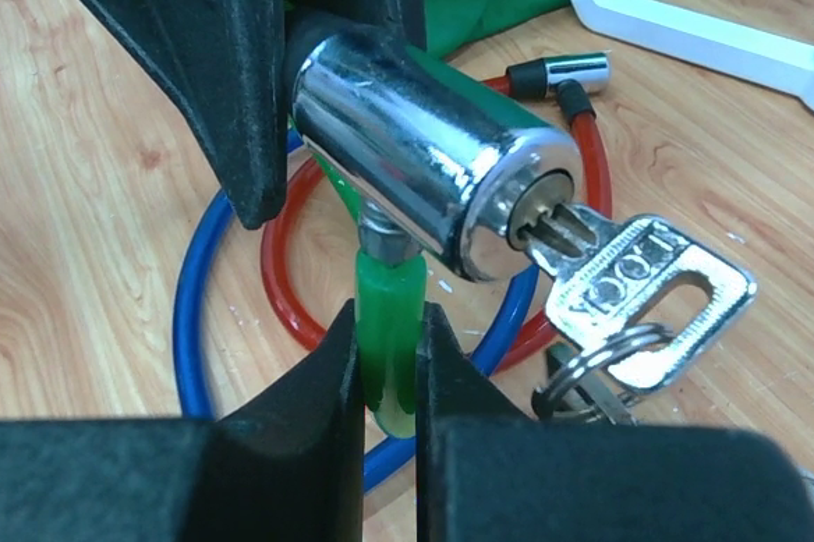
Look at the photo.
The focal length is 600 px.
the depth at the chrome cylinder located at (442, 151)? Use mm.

73

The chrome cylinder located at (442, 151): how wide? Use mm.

21

